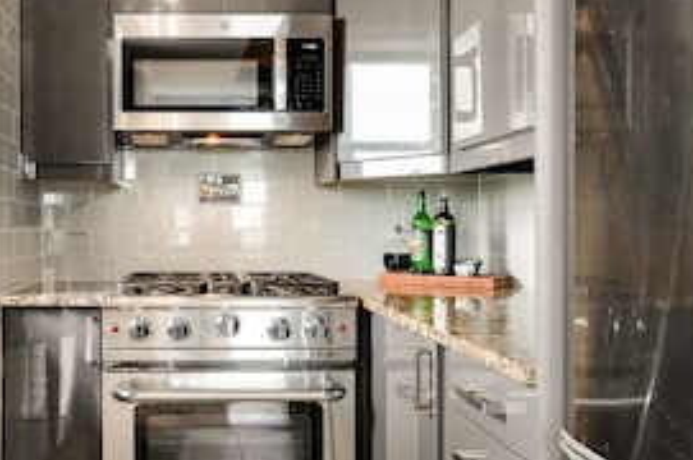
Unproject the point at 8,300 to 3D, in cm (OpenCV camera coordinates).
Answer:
(-110, 23, 260)

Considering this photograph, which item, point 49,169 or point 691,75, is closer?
point 691,75

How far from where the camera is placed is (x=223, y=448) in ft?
8.75

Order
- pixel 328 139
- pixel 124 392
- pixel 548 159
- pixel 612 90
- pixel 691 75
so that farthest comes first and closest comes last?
pixel 328 139 > pixel 124 392 > pixel 548 159 > pixel 612 90 > pixel 691 75

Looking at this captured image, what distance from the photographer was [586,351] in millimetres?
1356

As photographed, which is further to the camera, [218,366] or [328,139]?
[328,139]

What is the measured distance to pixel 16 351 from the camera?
263 cm

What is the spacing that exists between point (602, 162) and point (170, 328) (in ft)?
5.46

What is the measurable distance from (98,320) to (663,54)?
6.61 feet

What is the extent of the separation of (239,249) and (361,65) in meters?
0.95

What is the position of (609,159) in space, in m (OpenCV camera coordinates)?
(0.36, -0.10, 1.27)

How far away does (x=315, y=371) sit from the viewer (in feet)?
8.86

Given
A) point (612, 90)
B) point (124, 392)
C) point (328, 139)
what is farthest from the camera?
point (328, 139)

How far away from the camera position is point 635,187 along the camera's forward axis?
1.19 meters

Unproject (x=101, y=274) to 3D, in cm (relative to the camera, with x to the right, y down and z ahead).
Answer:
(-100, 18, 328)

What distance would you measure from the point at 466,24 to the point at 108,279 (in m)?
1.76

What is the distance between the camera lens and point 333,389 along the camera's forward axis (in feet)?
8.85

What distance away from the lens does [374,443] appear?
106 inches

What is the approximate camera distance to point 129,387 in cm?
260

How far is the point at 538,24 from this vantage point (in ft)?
5.20

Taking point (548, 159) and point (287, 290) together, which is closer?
point (548, 159)

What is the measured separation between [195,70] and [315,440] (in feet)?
4.44

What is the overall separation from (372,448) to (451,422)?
76 centimetres
